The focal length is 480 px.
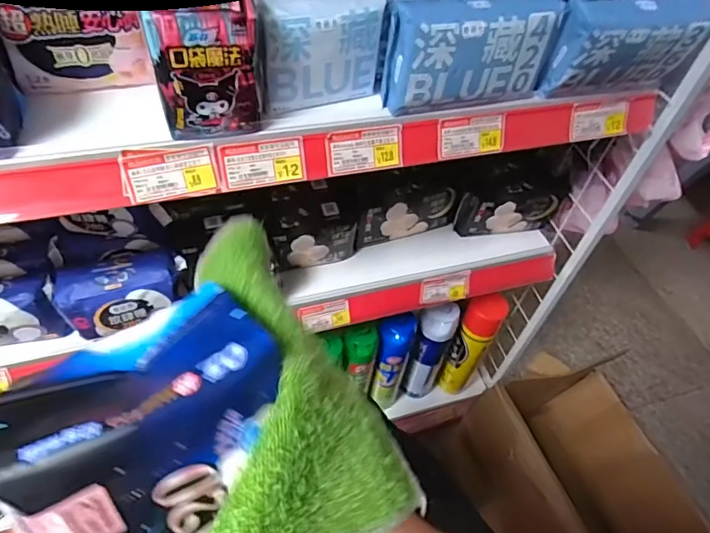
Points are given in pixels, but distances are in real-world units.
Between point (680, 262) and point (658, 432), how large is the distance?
537mm

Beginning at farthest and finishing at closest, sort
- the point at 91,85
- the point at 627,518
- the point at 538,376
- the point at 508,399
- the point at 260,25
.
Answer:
1. the point at 538,376
2. the point at 627,518
3. the point at 508,399
4. the point at 91,85
5. the point at 260,25

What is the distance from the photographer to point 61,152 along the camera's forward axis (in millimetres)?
391

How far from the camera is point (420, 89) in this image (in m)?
0.43

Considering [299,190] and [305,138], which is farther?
[299,190]

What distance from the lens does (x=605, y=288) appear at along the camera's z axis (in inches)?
51.13

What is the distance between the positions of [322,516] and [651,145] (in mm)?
563

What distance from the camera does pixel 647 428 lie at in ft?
3.62

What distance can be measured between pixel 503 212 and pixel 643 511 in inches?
24.15

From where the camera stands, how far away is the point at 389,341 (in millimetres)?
782

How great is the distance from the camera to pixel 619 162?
660mm

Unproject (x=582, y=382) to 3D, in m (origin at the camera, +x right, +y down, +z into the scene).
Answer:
(0.456, 0.232, 0.971)

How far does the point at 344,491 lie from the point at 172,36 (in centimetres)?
31.2

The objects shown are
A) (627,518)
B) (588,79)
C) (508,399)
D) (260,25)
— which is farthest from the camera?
(627,518)

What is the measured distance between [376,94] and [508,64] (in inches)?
4.89

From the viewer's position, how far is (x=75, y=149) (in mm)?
397

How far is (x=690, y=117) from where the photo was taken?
61.9cm

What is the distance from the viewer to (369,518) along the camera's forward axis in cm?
19.4

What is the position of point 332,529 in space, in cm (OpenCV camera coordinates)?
(-0.9, 9.8, 18.0)

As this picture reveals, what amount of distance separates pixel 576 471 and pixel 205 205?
2.860ft

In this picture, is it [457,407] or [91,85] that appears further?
[457,407]

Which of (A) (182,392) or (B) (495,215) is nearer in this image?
(A) (182,392)

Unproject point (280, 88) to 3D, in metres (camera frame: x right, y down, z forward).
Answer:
(-0.065, -0.155, 0.415)
